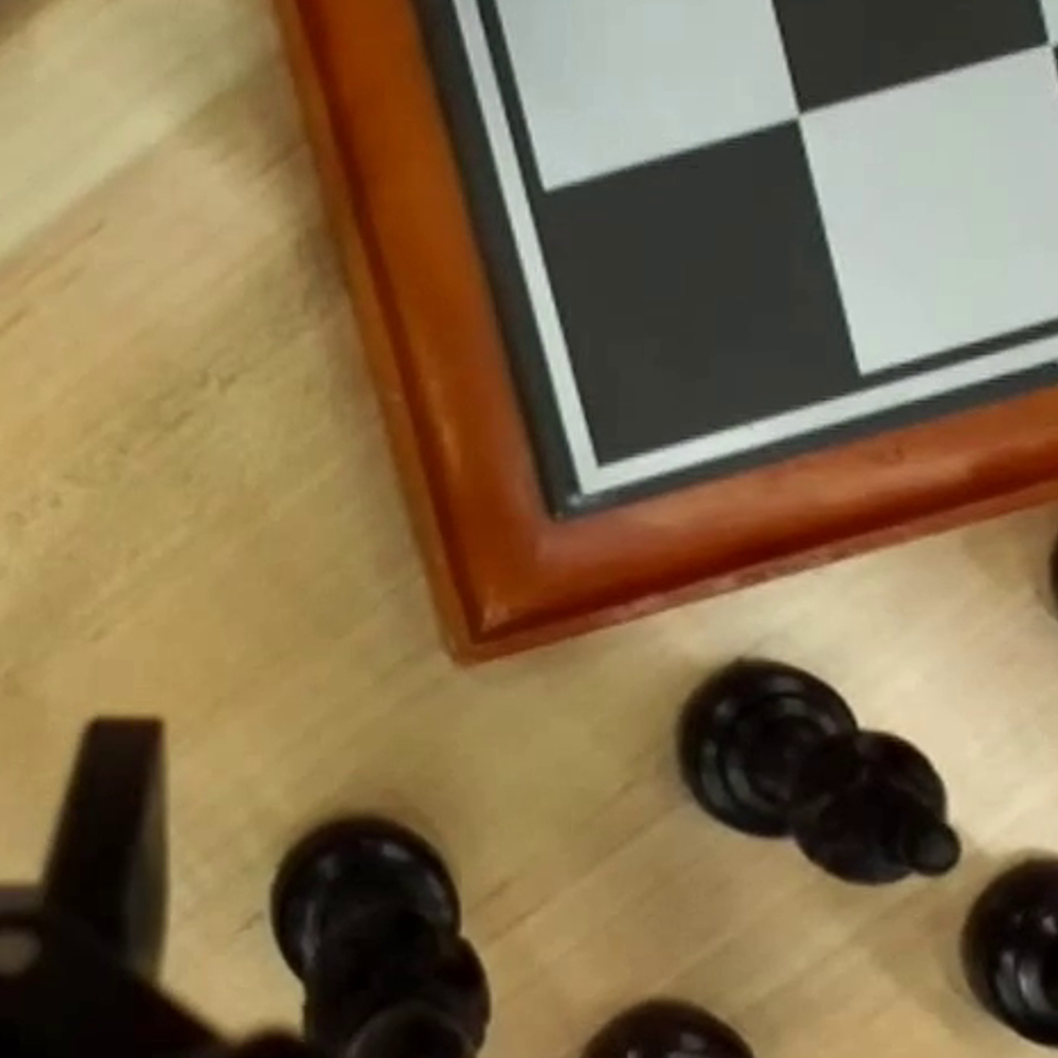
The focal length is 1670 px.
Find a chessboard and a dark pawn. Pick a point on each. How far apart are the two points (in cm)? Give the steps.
Chessboard: pixel (959, 146), depth ≈ 25.0 cm
Dark pawn: pixel (362, 904), depth ≈ 23.7 cm
Offset across the image ≈ 14.3 cm
Depth offset = 25.0 - 23.7 = 1.3 cm
Distance = √(offset across the image² + depth offset²) = √(14.3² + 1.3²) = 14.4 cm
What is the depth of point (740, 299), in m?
0.251
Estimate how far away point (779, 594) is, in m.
0.275
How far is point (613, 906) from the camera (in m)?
0.280
